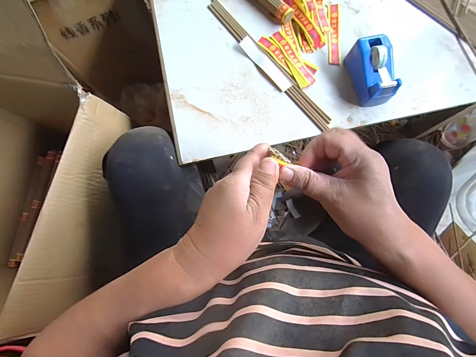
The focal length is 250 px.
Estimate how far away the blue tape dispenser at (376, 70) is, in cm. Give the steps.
Endpoints: (362, 37), (379, 105)
Actual span ≈ 11.5 cm
Apparent span = √((379 - 362)² + (105 - 37)²) = 70 px
Distance = focal length × actual span / apparent span = 250 × 11.5 / 70 = 41.1 cm
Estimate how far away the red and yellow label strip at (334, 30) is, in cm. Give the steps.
Endpoints: (334, 4), (334, 65)
Actual span ≈ 11.0 cm
Apparent span = 65 - 4 = 61 px
Distance = focal length × actual span / apparent span = 250 × 11.0 / 61 = 45.1 cm
